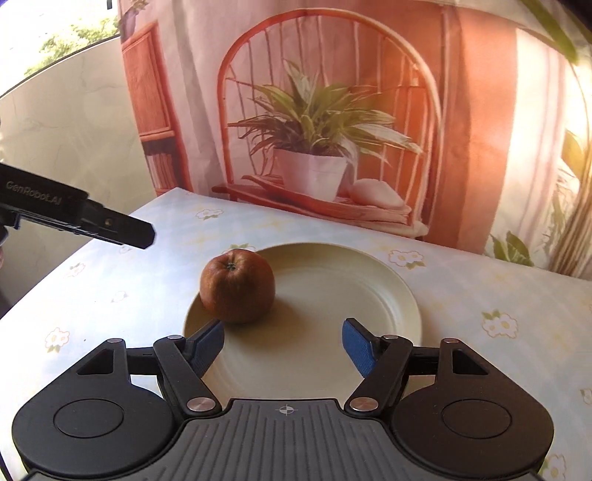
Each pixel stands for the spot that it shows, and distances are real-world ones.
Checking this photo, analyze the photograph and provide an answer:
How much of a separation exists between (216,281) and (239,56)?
0.406 metres

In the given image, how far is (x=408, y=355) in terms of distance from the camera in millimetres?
80

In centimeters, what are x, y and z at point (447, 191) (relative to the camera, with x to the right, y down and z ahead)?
(25.0, -10.3, 36.1)

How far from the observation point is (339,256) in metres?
0.280

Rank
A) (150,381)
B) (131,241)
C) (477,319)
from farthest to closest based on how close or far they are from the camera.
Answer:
(477,319)
(150,381)
(131,241)

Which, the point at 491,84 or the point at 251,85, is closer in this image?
the point at 491,84

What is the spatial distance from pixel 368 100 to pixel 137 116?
0.596 metres

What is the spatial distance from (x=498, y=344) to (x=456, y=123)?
0.951 feet

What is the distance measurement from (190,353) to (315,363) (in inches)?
5.36

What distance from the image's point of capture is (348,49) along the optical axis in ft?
0.986

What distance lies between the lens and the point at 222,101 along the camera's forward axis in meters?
0.462

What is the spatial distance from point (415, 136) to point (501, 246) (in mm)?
234

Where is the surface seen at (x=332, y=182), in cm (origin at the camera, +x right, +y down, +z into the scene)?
(8.0, -12.7, 44.7)

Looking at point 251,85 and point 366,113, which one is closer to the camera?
point 366,113

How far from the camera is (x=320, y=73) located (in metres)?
0.346

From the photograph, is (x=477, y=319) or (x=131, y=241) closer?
(x=131, y=241)

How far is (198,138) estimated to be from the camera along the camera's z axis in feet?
1.801

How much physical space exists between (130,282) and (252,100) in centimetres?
36.1

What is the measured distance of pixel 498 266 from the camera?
270 mm

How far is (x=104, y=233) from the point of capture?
131 mm

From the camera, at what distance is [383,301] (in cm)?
23.7

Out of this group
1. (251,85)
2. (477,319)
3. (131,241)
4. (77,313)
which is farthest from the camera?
(251,85)

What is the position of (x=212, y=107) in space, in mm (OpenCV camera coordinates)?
(-144, -303, 481)
